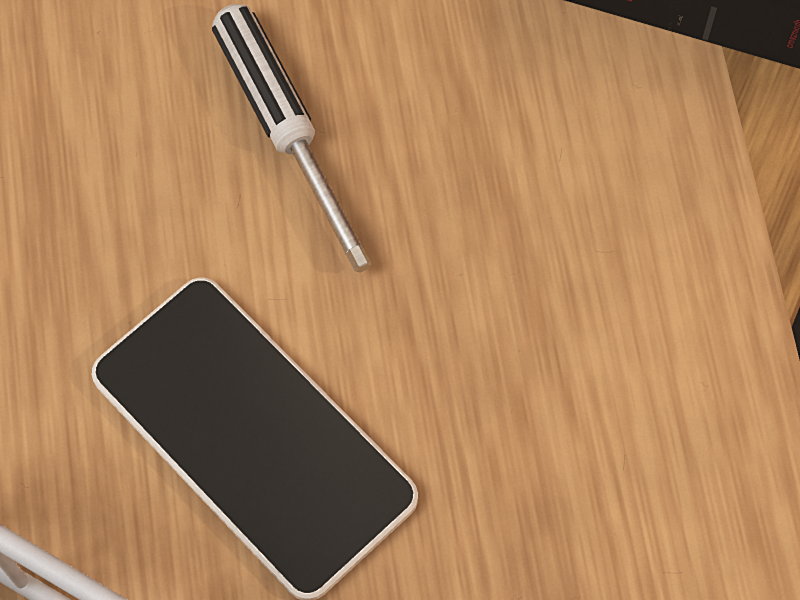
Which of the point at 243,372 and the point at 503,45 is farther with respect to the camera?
the point at 503,45

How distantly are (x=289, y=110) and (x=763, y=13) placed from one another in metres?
0.225

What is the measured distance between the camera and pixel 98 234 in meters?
0.888

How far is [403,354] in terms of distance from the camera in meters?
0.865

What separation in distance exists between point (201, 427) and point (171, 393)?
21 mm

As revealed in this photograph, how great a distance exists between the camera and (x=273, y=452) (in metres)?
0.840

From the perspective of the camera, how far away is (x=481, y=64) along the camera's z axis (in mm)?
921

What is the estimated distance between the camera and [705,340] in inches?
34.14

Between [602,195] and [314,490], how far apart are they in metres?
0.197

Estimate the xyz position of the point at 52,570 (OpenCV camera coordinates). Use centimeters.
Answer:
(-13.1, 10.2, 71.5)

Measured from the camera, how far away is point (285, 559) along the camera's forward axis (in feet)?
2.696

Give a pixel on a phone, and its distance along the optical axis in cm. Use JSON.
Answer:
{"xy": [255, 438], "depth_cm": 84.2}

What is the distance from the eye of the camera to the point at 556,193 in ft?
2.936

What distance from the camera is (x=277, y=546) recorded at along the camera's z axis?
0.824m

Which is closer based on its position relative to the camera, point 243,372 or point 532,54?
point 243,372

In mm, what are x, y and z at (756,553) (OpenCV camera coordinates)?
(156, 111, 830)

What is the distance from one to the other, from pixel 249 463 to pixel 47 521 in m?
0.092
